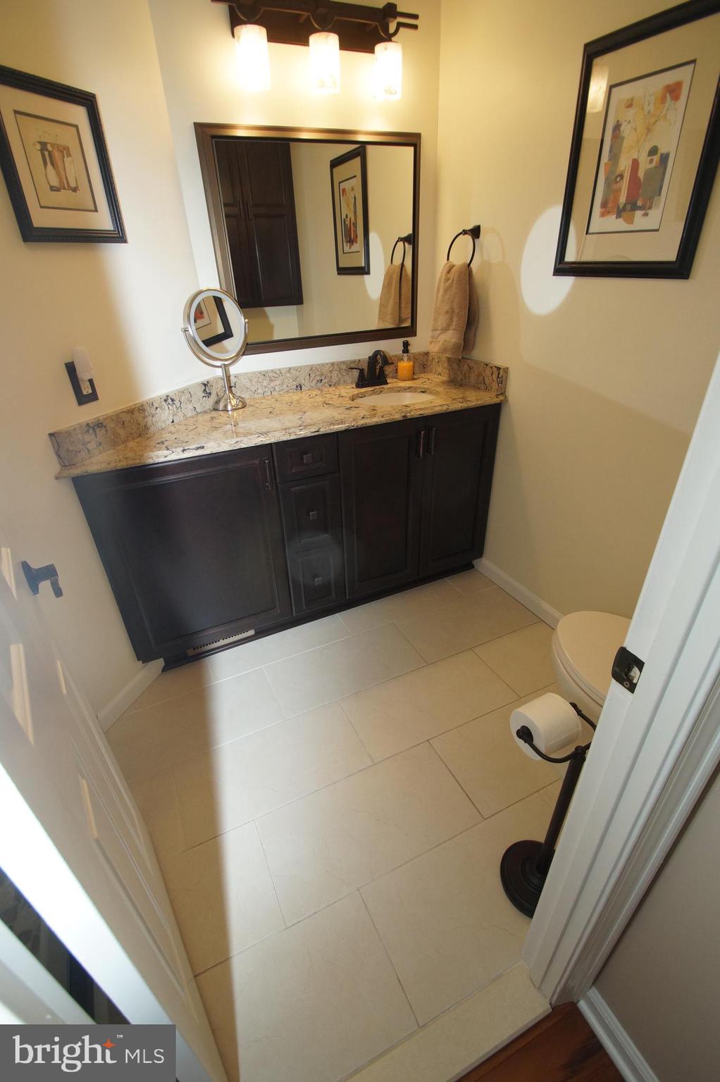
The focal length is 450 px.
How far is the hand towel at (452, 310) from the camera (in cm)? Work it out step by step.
Edges: (457, 263), (445, 357)
True span: about 42.3 cm
Apparent span = sqrt((457 - 445)^2 + (357 - 263)^2) = 95 px
Depth = focal length * true span / apparent span = 450 * 42.3 / 95 = 200.4 cm
